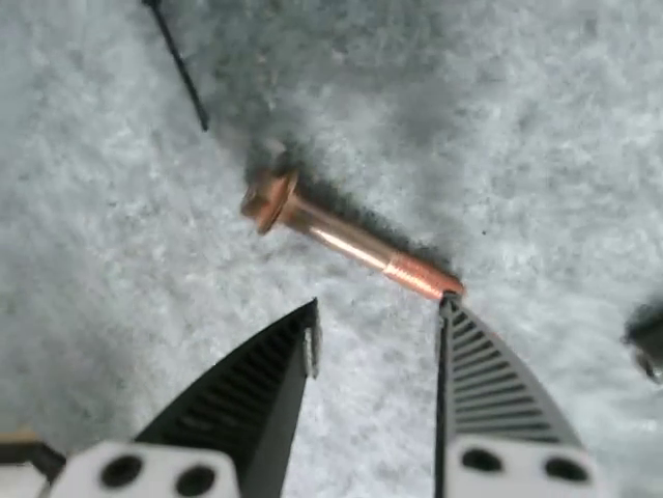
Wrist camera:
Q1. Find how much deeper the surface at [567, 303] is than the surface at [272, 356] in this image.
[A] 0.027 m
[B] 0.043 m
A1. B

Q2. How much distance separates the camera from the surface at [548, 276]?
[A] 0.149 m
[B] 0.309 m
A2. A

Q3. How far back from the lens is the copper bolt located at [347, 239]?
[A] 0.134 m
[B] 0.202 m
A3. A

